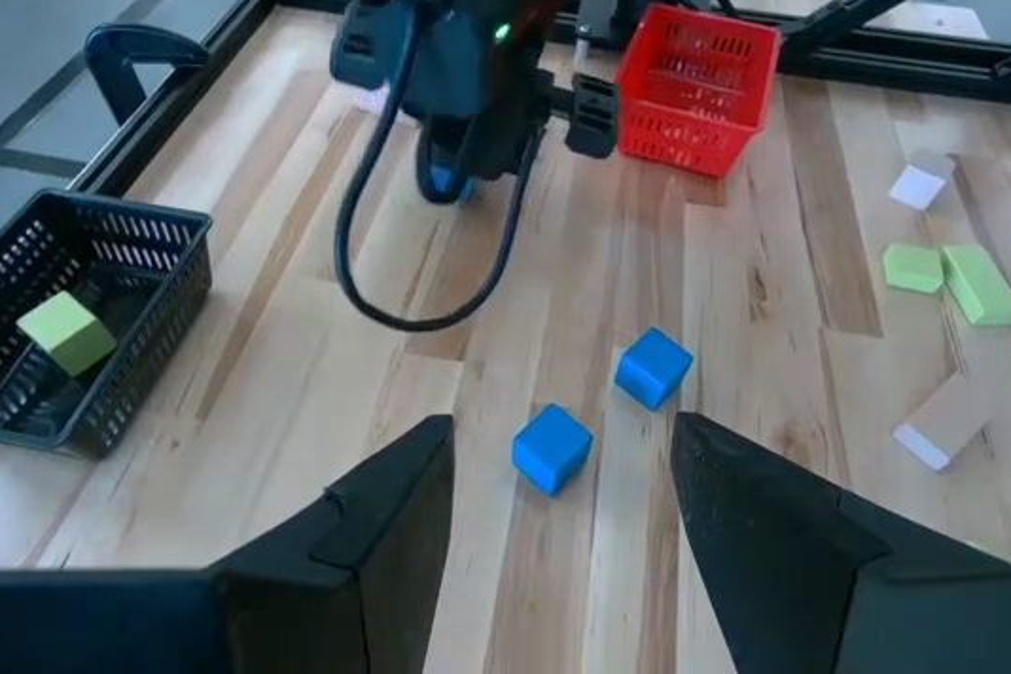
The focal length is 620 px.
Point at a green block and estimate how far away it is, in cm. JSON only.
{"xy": [993, 307], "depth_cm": 40.2}
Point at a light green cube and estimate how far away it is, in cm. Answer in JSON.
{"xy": [59, 324], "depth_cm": 34.3}
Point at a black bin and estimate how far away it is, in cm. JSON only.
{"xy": [108, 248], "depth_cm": 39.5}
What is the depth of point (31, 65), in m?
2.06
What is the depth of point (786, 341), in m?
0.40
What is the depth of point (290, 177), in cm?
46.5
